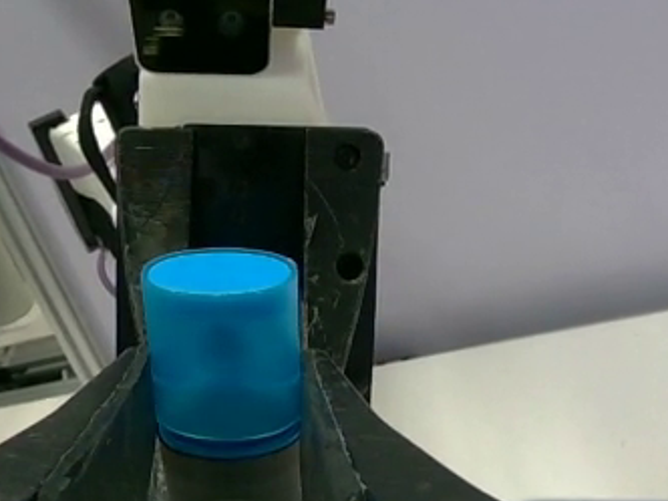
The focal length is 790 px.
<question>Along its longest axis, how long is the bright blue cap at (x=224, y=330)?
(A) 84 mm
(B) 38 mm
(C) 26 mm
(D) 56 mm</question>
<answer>B</answer>
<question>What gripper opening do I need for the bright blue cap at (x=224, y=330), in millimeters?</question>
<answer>26 mm.</answer>
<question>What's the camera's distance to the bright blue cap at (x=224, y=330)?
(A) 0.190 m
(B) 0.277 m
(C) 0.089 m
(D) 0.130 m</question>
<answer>D</answer>
